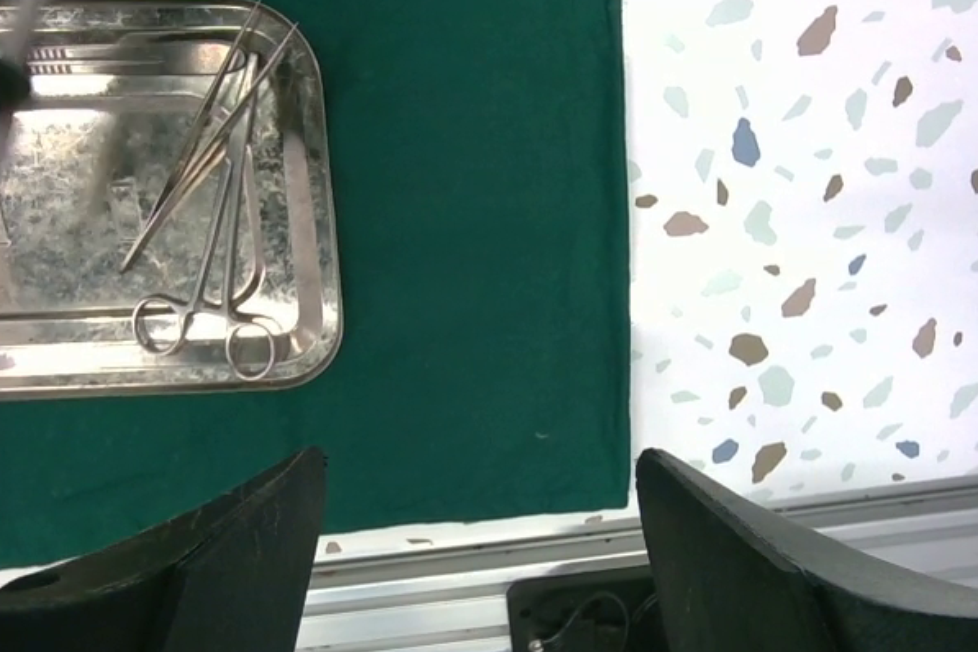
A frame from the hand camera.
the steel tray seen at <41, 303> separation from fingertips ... 0.258 m
